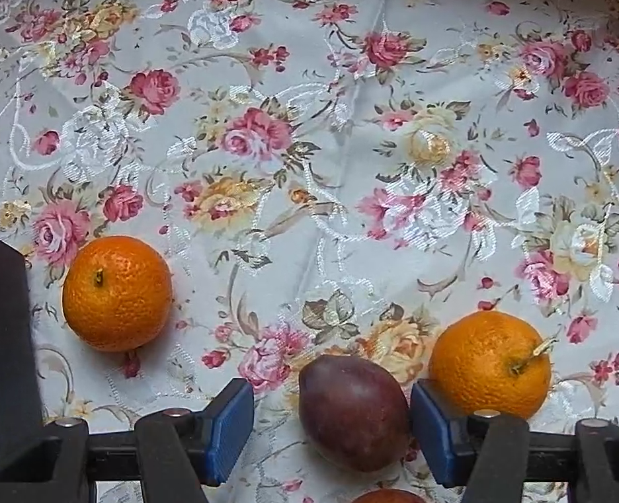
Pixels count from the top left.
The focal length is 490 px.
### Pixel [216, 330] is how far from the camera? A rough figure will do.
18 cm

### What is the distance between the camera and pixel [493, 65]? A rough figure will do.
22 cm

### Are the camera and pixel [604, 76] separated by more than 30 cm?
No

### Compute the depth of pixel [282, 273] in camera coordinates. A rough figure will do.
19 cm

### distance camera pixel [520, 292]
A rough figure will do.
18 cm

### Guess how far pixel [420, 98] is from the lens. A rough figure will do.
21 cm

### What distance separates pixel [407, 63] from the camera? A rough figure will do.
22 cm

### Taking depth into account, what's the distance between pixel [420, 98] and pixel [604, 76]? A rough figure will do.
11 cm

